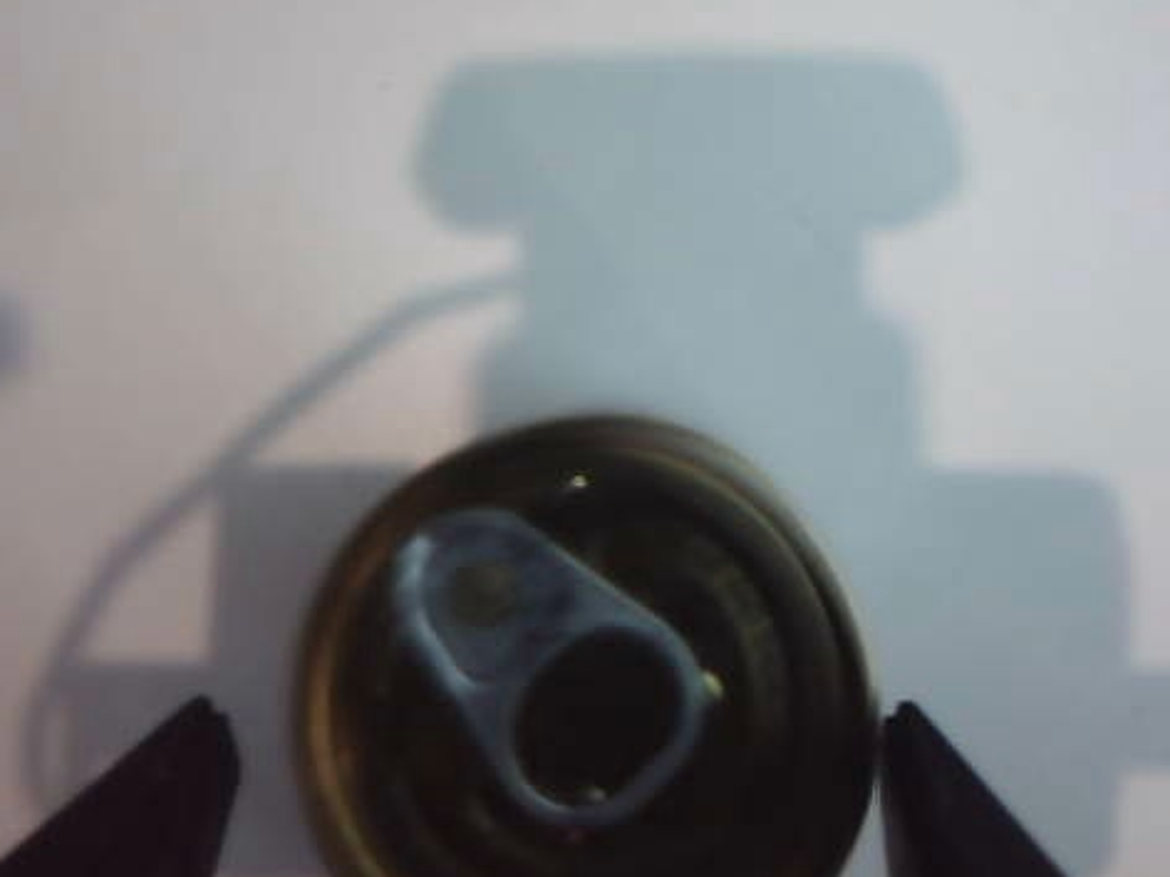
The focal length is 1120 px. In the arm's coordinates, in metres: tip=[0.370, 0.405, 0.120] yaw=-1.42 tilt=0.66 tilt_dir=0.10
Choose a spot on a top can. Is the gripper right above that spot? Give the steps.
Top can: pixel (586, 687)
Spot straight below the gripper: (570, 713)
Error right in the picture ~ 0.001 m
Error up in the picture ~ 0.002 m
Picture right, in the arm's axes = (cos(yaw), sin(yaw)) = (cos(-1.42), sin(-1.42)) = (0.150, -0.989)
Picture up, in the arm's axes = (-sin(yaw), cos(yaw)) = (0.989, 0.150)
Move = error right * picture right + error up * picture up = 0.001 * (0.150, -0.989) + 0.002 * (0.989, 0.150) = (0.002, -0.001) m
Goal = tip + move = (0.370, 0.405) + (0.002, -0.001) = (0.372, 0.404) m
Length of the move = sqrt(0.002**2 + (-0.001)**2) = 0.002 m
Lined up (within 0.02 m)? 0.002 < 0.02, so yes
